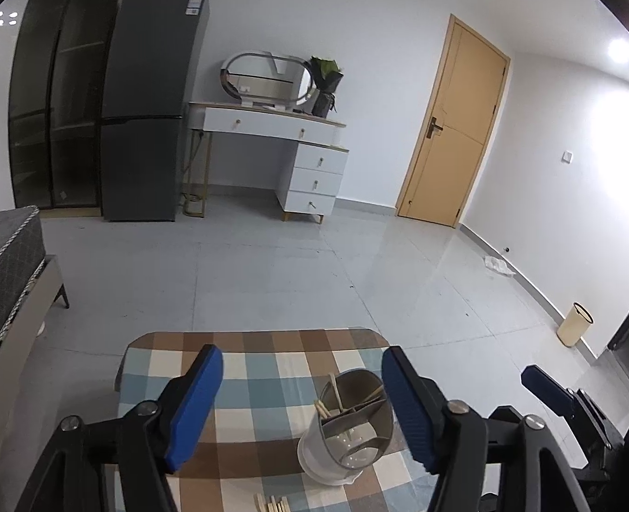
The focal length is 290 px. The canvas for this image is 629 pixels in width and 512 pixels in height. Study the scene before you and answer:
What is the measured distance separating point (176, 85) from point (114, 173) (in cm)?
60.7

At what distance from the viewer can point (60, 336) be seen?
719 millimetres

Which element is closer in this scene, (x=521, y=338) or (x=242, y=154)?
(x=521, y=338)

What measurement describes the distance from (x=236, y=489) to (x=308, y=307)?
37.96 inches

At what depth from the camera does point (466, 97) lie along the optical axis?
7.202 ft

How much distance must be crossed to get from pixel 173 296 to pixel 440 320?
132.5 cm

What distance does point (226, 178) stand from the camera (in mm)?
2094

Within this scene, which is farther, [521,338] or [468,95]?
[468,95]

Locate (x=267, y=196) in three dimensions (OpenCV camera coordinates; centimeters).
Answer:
(-37.2, -48.5, 226.5)

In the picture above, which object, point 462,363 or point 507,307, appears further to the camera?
point 507,307

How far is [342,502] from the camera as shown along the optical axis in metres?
0.32

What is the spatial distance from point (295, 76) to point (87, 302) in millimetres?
1876

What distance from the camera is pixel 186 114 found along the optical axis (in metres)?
1.37

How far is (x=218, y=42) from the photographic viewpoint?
1.49 meters

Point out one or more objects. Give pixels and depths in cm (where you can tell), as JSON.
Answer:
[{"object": "white dresser", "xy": [301, 148], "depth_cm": 166.2}, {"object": "cream bin", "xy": [575, 323]}, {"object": "checked tablecloth", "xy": [246, 372], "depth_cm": 49.6}, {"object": "door", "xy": [454, 126], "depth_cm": 234.6}, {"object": "fridge", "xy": [148, 102], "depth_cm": 116.6}]

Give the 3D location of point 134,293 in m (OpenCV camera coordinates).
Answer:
(-0.761, 0.147, 1.032)

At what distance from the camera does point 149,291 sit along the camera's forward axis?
3.508ft

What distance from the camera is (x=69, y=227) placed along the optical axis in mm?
1273
